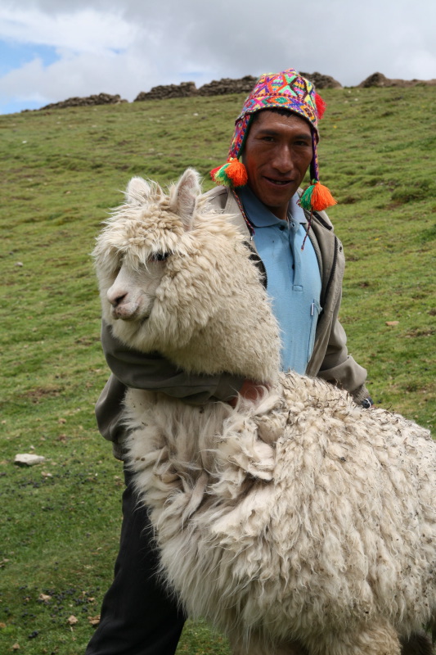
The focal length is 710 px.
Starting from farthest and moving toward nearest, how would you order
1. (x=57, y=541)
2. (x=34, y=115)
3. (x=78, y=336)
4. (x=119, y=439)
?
(x=34, y=115), (x=78, y=336), (x=57, y=541), (x=119, y=439)

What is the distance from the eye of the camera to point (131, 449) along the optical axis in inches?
92.7

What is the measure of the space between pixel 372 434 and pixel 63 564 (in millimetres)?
2819

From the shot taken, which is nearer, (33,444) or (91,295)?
(33,444)

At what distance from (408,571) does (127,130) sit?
2713cm

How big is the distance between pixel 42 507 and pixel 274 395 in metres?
3.62

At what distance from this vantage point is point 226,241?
7.15 feet

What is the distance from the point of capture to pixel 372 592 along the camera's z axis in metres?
2.12

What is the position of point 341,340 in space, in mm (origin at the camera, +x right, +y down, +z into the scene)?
(520, 53, 2975)

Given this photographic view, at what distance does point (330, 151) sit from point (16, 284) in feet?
32.9

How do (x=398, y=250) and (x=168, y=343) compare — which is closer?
(x=168, y=343)

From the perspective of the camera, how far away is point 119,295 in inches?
79.7

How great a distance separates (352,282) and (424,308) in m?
1.86

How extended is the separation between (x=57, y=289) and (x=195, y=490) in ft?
36.9

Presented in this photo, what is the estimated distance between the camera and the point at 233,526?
6.64 ft

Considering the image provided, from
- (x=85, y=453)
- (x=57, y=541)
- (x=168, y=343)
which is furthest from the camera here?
(x=85, y=453)

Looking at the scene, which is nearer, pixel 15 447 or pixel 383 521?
pixel 383 521

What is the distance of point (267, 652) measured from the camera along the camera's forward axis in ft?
7.41

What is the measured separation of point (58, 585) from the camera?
13.6 ft

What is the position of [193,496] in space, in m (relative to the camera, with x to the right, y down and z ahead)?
(-0.07, 0.52, 2.16)

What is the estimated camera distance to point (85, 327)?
10.7 meters

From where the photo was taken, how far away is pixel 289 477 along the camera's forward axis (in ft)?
6.84

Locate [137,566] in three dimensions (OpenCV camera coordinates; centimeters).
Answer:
(-28, 84, 248)
